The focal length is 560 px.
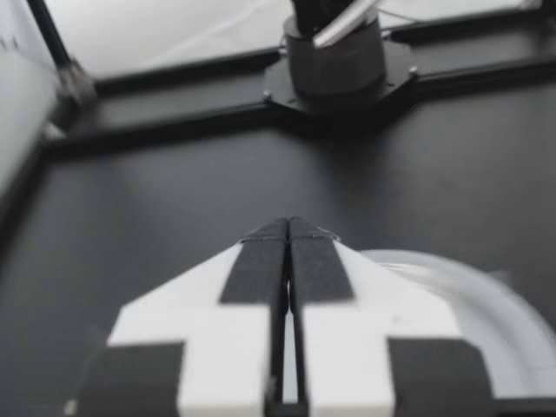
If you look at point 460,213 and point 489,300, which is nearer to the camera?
point 489,300

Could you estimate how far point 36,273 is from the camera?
0.580 meters

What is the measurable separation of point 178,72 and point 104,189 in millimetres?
277

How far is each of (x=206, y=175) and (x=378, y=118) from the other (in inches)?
8.48

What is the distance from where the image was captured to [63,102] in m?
0.860

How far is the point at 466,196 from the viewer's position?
526 mm

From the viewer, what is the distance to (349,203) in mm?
554

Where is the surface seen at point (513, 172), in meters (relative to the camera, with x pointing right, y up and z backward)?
(0.212, 0.032, -0.538)

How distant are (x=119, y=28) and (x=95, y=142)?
0.298 metres

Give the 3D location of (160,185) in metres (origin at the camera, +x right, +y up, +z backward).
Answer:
(-0.160, 0.024, -0.656)

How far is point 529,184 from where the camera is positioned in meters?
0.520

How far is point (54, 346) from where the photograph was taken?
1.627 feet

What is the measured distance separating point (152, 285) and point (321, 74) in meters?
0.317

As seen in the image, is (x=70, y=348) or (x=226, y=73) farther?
(x=226, y=73)

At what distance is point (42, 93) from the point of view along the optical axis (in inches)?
32.82

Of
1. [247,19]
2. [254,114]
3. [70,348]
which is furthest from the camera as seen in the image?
[247,19]

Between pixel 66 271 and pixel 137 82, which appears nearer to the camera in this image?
pixel 66 271

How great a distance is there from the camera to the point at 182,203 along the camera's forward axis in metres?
0.617

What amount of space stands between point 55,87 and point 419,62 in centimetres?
55.8

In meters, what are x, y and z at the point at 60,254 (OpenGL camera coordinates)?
(-0.253, -0.052, -0.595)

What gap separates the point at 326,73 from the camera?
0.660 m

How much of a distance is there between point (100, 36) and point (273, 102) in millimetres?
426

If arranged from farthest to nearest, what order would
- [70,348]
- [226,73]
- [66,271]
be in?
[226,73]
[66,271]
[70,348]
